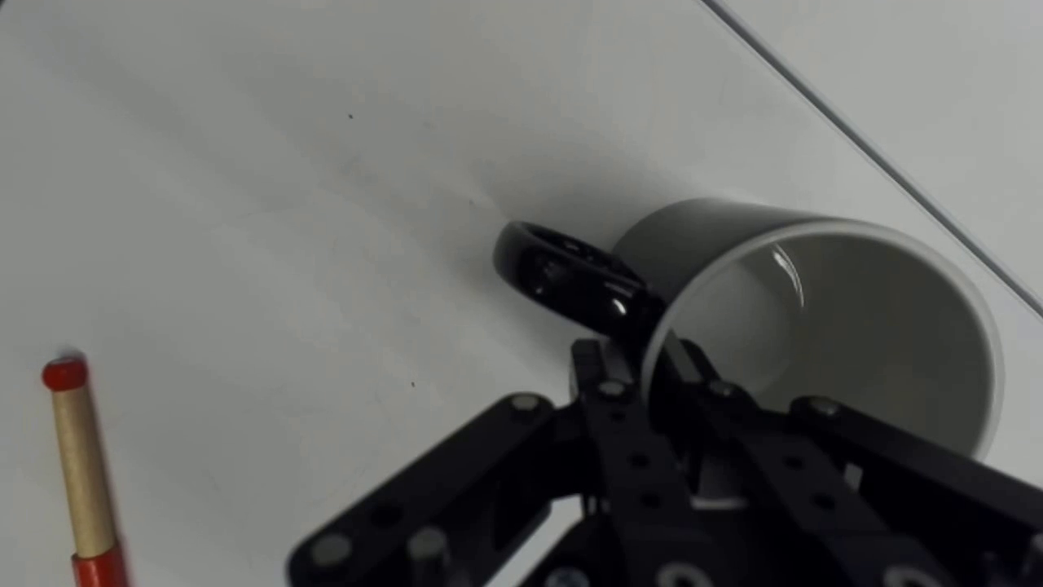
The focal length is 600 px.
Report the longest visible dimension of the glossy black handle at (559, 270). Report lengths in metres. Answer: about 0.047 meters
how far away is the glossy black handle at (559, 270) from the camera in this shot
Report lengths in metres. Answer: about 0.149 meters
